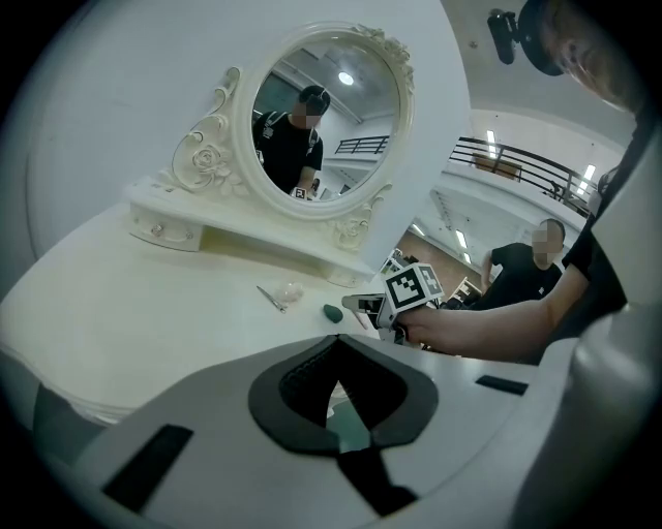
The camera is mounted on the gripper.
- Estimate how far from the lens the spot at (408, 240) is.
A) 199.8 inches
B) 128.8 inches
- A) 199.8 inches
- Is the separation between the spot at (310, 299) and the camera under 20 inches?
A) No
B) Yes
- B) Yes
- Relative to the camera, is the spot at (419, 147) nearer than the spot at (238, 322)?
A) No
B) Yes
- A) No
- Is the spot at (273, 209) out past 10 inches from the camera?
A) Yes
B) No
- A) Yes
- Estimate the distance from the camera to the spot at (415, 205).
A) 28.7 inches
B) 42.8 inches
- A) 28.7 inches
- Compute the depth of the spot at (317, 253) in camera coordinates.
A) 17.7 inches
B) 10.7 inches
C) 29.1 inches
D) 47.9 inches
- A) 17.7 inches
- Quick check: how far is the spot at (415, 205) from the spot at (317, 253)?
A) 24.2 inches
B) 16.9 inches
C) 11.7 inches
D) 8.2 inches
- A) 24.2 inches
